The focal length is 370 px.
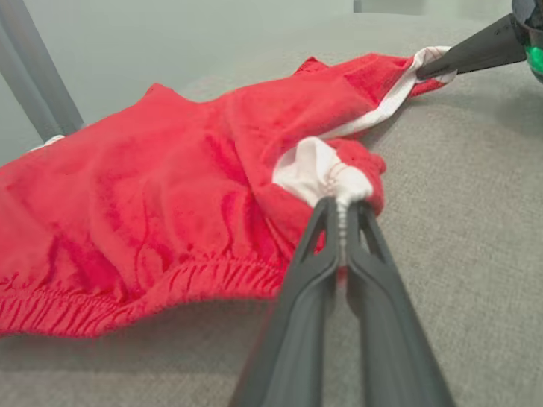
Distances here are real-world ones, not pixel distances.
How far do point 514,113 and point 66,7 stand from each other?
2.049 feet

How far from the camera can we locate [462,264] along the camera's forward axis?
0.176 meters

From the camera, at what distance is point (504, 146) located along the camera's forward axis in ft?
0.815

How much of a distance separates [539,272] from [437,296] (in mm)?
60

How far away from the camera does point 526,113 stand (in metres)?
0.282

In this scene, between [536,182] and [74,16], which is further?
[74,16]

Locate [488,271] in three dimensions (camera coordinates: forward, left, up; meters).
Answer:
(0.171, -0.111, -0.035)

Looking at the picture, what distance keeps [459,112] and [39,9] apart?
1.919ft

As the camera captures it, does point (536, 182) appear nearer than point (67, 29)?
Yes

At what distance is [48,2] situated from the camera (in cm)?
54.7

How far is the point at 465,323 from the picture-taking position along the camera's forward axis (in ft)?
0.505

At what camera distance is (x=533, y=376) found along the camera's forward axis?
0.442 feet

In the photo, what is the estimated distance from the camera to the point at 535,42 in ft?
0.743

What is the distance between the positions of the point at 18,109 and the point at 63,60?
9.9 centimetres

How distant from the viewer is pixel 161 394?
153 mm

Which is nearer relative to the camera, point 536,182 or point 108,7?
point 536,182

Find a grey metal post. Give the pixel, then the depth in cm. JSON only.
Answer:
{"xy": [2, 36], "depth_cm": 52.2}

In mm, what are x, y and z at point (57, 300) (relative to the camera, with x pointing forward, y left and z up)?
(160, 85, -39)
